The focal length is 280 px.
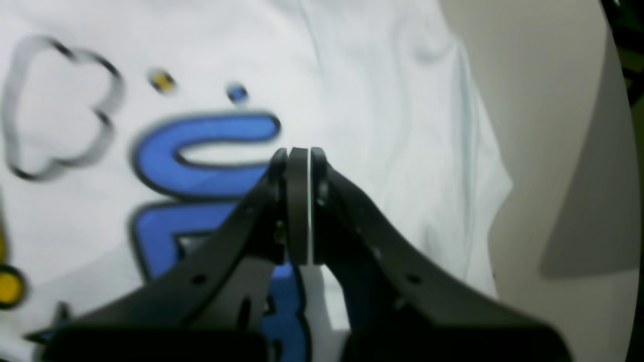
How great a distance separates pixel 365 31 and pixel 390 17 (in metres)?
0.021

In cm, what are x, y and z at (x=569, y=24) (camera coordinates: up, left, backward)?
(12.9, -20.2, -22.2)

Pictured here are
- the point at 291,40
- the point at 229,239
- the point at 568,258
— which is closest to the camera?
the point at 229,239

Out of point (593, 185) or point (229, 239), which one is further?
point (593, 185)

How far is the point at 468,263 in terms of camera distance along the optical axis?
173 millimetres

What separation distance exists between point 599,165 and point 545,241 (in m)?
0.090

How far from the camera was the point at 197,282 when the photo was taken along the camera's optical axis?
0.058 metres

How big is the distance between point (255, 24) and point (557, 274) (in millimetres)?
259

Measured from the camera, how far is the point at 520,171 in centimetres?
19.2

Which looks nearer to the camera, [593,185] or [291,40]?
[291,40]

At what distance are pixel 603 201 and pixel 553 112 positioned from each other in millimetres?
88

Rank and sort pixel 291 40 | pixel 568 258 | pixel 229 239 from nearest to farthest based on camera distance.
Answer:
pixel 229 239, pixel 291 40, pixel 568 258

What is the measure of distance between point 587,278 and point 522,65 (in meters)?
0.170

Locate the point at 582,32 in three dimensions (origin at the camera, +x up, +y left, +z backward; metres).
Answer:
(0.125, -0.218, -0.227)

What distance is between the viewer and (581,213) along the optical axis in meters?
0.210

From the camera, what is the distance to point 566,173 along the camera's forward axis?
8.15 inches

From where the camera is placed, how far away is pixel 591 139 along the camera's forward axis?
0.721 ft

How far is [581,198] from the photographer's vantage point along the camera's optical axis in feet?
0.693

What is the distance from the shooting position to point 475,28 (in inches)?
7.32

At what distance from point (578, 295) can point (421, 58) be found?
0.211 metres

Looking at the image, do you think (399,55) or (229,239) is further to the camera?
(399,55)

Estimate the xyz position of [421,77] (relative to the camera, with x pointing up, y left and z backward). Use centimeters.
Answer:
(6.5, -6.1, -17.1)

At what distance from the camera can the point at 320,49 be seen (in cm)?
15.2
